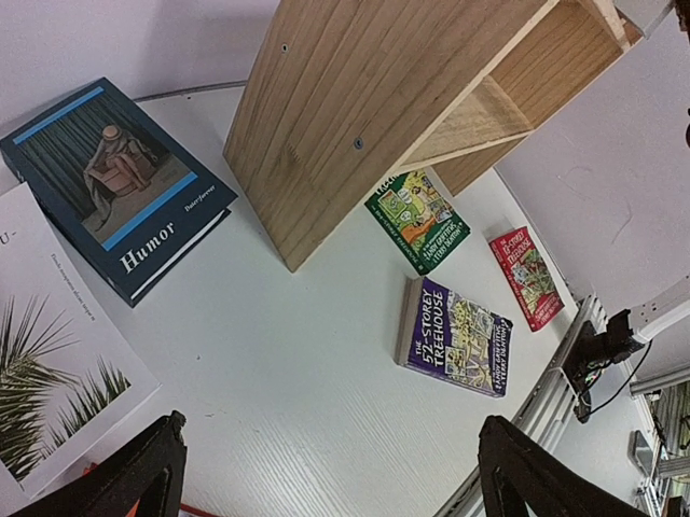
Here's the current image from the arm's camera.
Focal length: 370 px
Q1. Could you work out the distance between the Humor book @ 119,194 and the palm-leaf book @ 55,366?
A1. 19.4 cm

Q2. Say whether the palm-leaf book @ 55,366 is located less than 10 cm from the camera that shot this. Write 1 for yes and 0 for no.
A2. 0

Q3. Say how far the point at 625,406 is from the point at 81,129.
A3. 123.0 cm

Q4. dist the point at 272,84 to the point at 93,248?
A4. 24.9 cm

